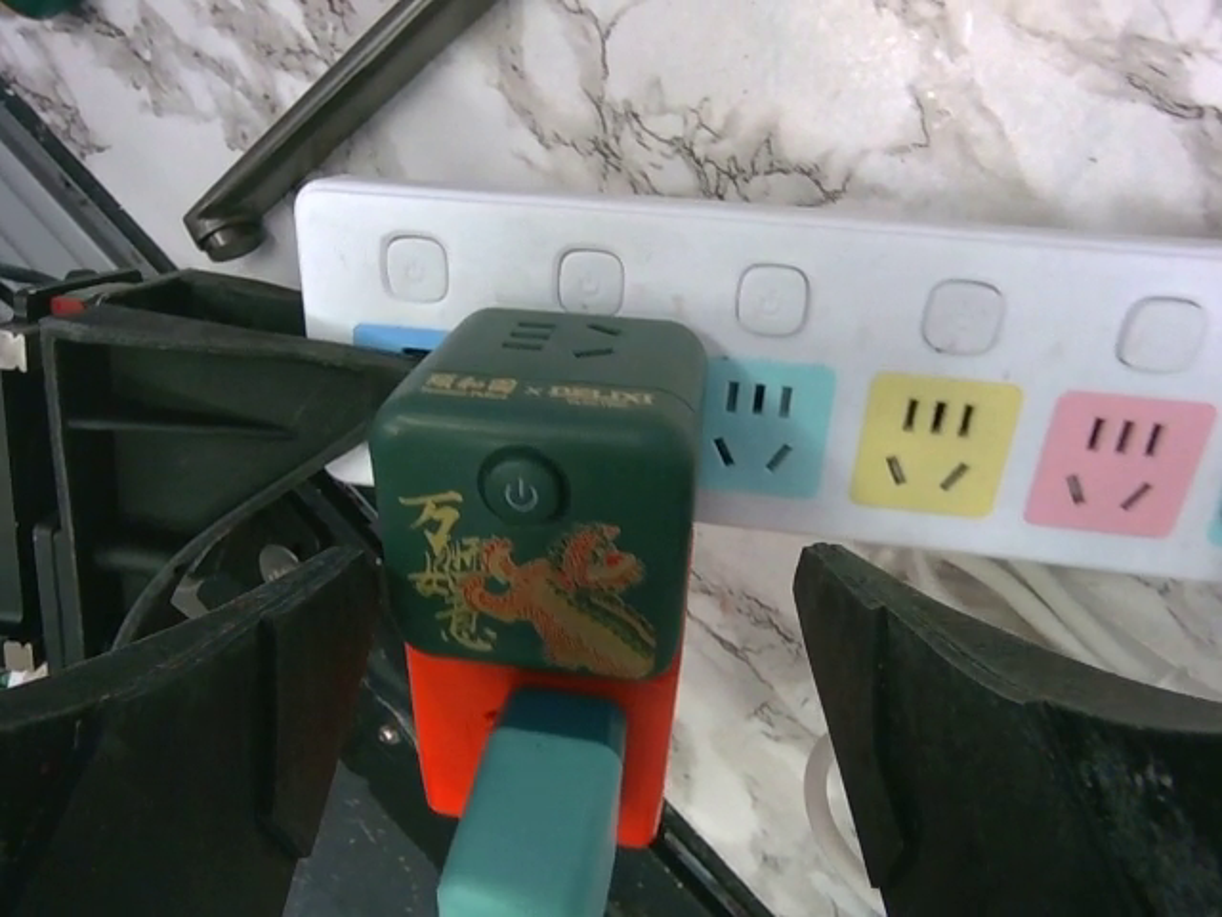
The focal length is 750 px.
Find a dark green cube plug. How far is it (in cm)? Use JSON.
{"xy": [537, 449], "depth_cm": 12.1}
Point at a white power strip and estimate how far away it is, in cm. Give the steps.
Location: (982, 390)
Opposite edges: (747, 526), (773, 208)
Span in pixels = sqrt((773 - 747)**2 + (526 - 208)**2) = 319 px
Physical span ~ 7.3 cm
Depth = focal length * physical span / span in pixels = 750 * 7.3 / 319 = 17.2 cm
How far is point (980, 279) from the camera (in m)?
0.154
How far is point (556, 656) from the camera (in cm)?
13.7
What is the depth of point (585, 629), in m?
0.133
